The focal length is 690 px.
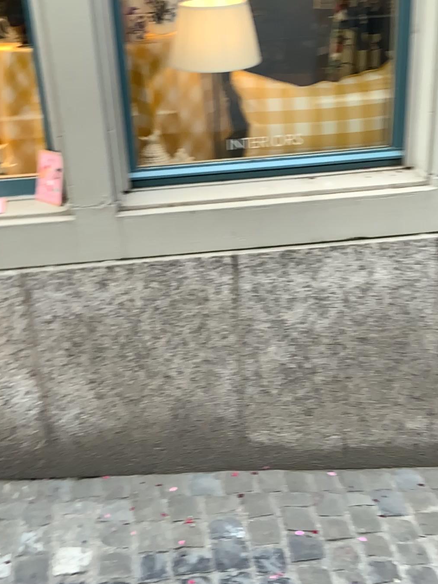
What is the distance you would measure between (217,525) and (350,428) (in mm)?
540

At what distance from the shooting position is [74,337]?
210 cm

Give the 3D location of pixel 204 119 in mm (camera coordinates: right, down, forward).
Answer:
(-49, -588, 2327)

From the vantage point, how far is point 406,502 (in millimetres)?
2243

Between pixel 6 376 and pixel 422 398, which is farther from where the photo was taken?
pixel 422 398

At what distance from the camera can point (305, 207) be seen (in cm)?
201

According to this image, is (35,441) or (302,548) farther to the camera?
(35,441)

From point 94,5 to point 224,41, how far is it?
1.50ft

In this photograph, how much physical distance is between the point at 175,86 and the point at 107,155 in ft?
1.56

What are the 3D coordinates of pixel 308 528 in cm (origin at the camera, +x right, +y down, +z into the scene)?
(27, 70, 213)

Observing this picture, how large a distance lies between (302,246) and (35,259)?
30.7 inches

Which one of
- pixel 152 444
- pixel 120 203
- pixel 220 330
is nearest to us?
pixel 120 203

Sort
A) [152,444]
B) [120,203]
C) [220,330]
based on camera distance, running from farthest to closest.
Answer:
[152,444] > [220,330] > [120,203]

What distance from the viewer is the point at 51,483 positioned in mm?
2255

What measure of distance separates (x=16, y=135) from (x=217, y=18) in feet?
2.70

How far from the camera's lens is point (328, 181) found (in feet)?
6.82

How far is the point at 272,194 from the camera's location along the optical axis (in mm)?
2034

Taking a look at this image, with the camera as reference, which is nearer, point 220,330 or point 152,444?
point 220,330

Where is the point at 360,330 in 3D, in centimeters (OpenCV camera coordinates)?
(44, 12, 218)

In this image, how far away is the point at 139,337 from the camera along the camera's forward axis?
83.5 inches

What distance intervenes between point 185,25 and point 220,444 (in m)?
1.33

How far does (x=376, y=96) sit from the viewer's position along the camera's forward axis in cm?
214

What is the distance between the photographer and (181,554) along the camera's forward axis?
6.63 feet
